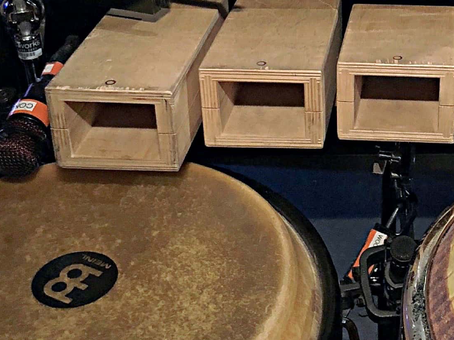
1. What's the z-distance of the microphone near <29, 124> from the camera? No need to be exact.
93 cm
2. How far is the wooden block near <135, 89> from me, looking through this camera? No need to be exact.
92 cm
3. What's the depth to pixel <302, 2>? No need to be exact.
106 cm
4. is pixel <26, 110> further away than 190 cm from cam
no
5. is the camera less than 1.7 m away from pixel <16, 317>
yes
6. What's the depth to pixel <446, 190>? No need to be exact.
131 cm
